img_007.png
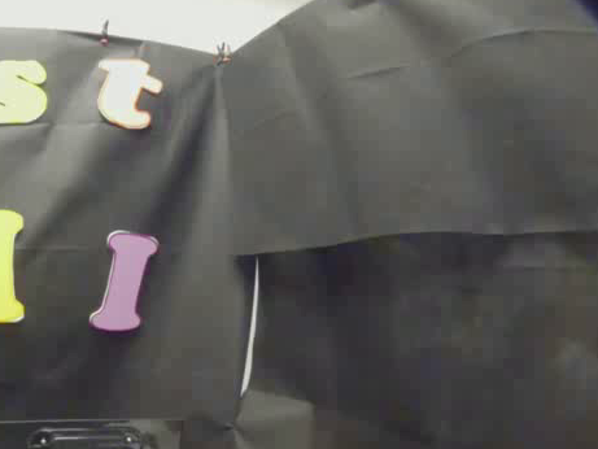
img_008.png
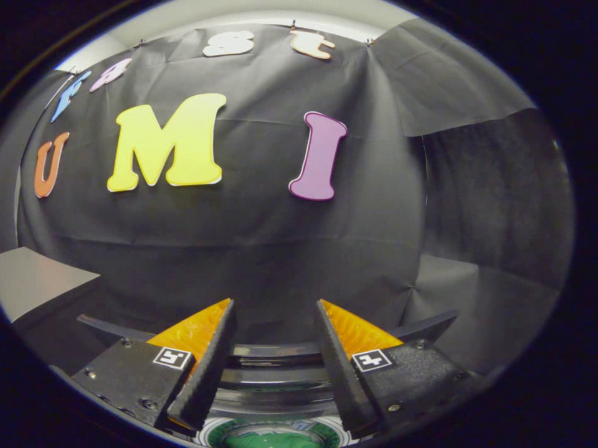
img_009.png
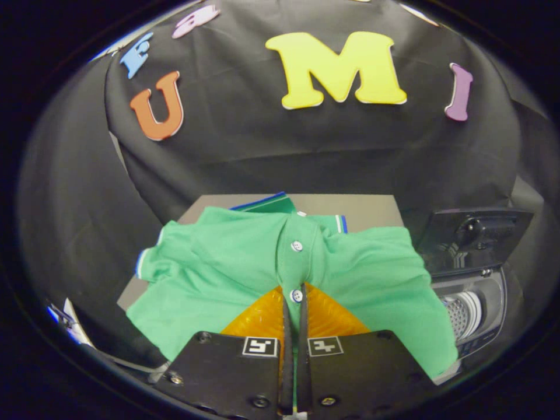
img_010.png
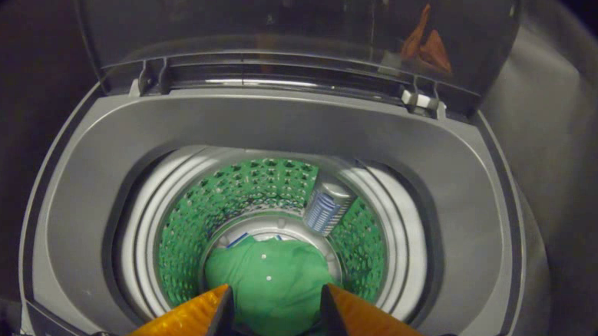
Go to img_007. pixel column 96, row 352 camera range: 0.897 metres
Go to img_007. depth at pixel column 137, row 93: 1.066 metres
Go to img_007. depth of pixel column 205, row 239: 1.090 metres
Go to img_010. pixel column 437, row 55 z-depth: 0.159 metres
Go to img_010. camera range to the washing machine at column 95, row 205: 0.158 metres
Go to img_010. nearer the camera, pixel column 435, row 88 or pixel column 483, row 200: pixel column 483, row 200
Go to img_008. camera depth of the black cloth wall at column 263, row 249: 0.532 metres
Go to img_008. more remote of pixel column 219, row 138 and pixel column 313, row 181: pixel column 313, row 181
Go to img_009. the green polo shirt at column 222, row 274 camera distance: 0.168 metres
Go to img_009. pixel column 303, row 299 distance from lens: 0.116 metres
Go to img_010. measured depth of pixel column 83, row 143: 0.149 metres
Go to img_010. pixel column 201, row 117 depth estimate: 0.186 metres
